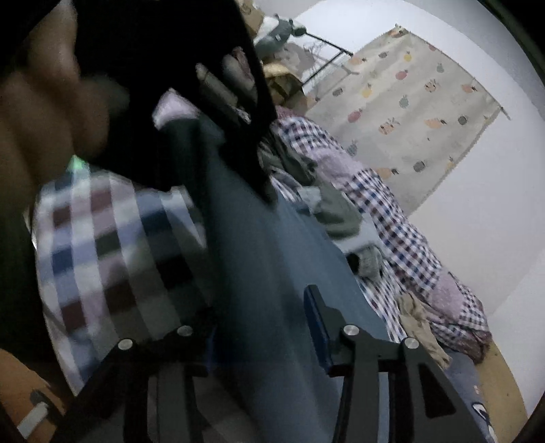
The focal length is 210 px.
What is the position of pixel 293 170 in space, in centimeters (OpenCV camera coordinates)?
(7.4, -19.8, 61.7)

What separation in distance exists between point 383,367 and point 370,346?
0.043 feet

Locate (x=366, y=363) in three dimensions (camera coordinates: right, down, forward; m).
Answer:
(0.035, 0.045, 0.059)

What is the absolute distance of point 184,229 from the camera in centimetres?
16.9

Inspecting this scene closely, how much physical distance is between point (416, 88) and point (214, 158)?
178.7cm

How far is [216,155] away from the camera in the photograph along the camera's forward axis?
0.396 ft

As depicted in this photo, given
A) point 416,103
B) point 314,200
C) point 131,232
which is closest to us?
point 131,232

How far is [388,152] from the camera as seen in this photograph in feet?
3.91

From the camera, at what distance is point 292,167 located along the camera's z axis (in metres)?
0.61

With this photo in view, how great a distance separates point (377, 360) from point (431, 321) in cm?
105.2

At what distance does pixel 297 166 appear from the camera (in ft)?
2.00

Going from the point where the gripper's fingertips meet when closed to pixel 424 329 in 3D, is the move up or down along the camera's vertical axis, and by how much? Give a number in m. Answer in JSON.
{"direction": "down", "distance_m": 0.262}

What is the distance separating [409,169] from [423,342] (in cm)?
113.8

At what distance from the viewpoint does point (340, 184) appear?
87.8 centimetres

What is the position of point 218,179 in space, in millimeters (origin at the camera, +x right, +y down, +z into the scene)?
(-30, -33, 117)

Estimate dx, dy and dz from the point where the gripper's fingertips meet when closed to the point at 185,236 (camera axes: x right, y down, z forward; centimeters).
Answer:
(-7.0, -3.6, 3.6)

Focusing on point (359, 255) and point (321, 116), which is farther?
point (321, 116)

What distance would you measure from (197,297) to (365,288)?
410mm

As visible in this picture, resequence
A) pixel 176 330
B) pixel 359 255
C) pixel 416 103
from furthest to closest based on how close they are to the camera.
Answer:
pixel 416 103, pixel 359 255, pixel 176 330

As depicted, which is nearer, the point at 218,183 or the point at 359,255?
the point at 218,183

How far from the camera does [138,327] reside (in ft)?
0.34

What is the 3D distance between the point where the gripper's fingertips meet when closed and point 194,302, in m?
0.05

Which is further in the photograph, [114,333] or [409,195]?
[409,195]

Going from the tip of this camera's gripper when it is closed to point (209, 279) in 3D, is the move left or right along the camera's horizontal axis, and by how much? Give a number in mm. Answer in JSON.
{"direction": "left", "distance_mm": 46}

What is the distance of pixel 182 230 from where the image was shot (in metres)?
0.17

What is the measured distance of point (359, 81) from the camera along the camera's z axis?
3.928ft

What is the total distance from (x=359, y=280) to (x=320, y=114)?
1421mm
